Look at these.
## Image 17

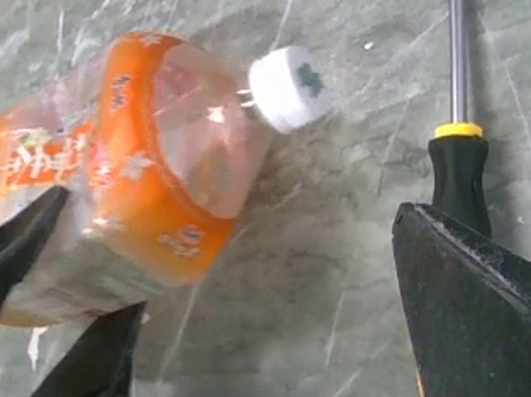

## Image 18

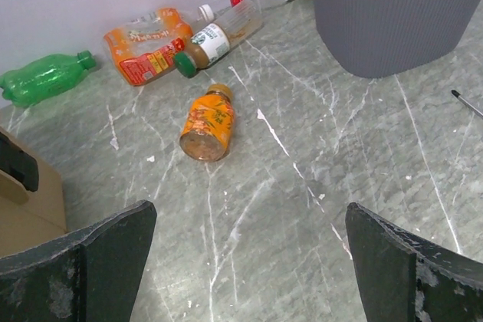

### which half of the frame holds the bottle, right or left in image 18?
Left.

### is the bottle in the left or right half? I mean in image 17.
Left.

